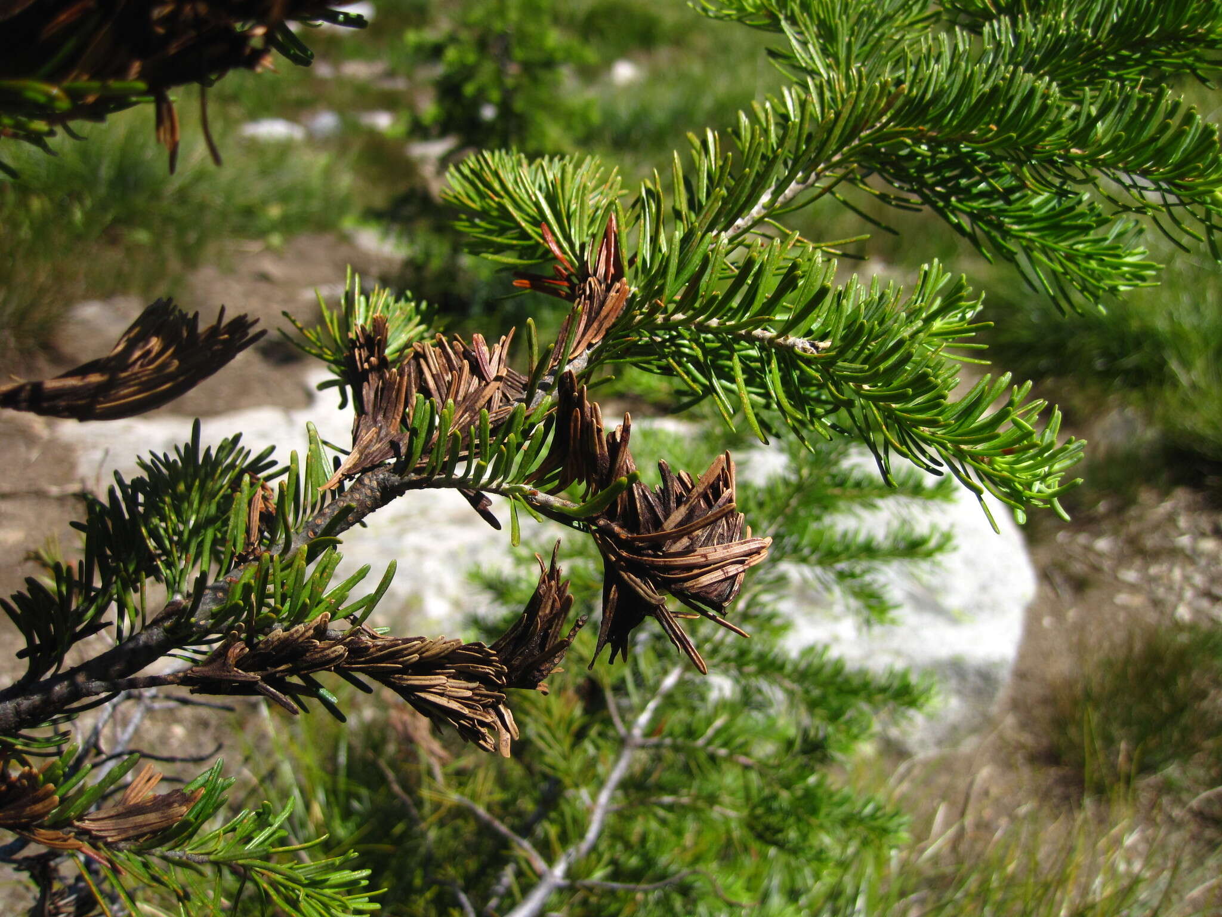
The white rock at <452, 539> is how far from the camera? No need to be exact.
Somewhere near 85 cm.
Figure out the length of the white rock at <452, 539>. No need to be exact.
It's about 80 cm long.
